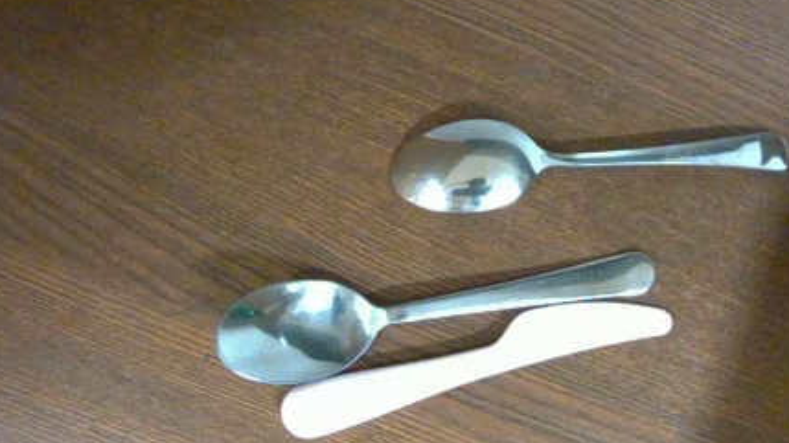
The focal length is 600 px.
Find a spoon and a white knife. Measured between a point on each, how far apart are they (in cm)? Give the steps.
Spoon: pixel (464, 170), depth ≈ 26.5 cm
White knife: pixel (333, 403), depth ≈ 25.1 cm
Offset in the image plane ≈ 11.5 cm
Depth offset = 26.5 - 25.1 = 1.4 cm
Distance = sqrt(offset in the image plane^2 + depth offset^2) = sqrt(11.5^2 + 1.4^2) = 11.6 cm
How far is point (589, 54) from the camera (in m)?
0.287
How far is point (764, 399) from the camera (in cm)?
27.3
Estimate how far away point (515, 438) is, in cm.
26.0
